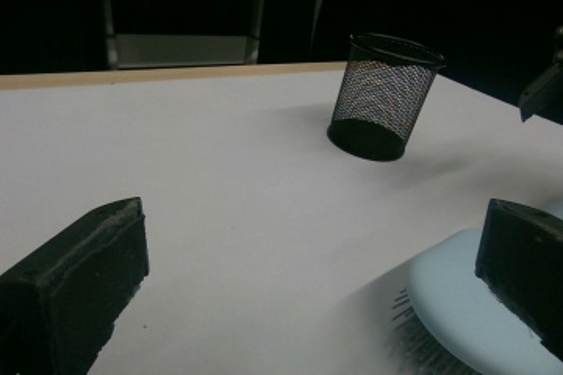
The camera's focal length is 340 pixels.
the cup seen at 393,66 long side: 0.12 m.
object width the cup seen at 393,66: 0.07 m.
